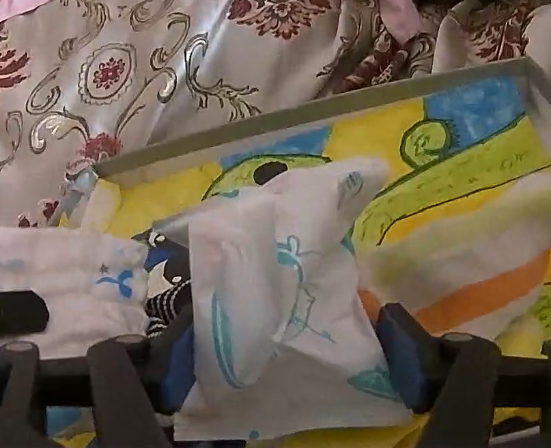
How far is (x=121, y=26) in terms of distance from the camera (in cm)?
49.5

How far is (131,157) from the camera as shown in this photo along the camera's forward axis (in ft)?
1.293

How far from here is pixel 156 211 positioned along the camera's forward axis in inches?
14.60

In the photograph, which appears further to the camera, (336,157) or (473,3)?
(473,3)

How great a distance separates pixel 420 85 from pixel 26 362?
1.012ft

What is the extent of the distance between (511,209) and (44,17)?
1.896 feet

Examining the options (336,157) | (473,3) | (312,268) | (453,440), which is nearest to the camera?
(453,440)

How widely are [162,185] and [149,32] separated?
18.5 cm

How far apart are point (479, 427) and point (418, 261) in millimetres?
83

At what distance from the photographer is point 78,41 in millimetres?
497

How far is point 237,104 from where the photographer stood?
1.386 feet

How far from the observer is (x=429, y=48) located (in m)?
0.451

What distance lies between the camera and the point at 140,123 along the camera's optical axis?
424mm

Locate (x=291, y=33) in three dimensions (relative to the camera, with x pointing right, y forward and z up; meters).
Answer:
(0.015, 0.448, 0.177)

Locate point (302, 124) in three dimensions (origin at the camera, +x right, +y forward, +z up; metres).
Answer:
(0.019, 0.361, 0.072)

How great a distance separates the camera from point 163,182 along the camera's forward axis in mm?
390

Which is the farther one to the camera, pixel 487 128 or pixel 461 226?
pixel 487 128

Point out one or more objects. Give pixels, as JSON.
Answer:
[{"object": "folded white printed cloth", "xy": [279, 266]}]
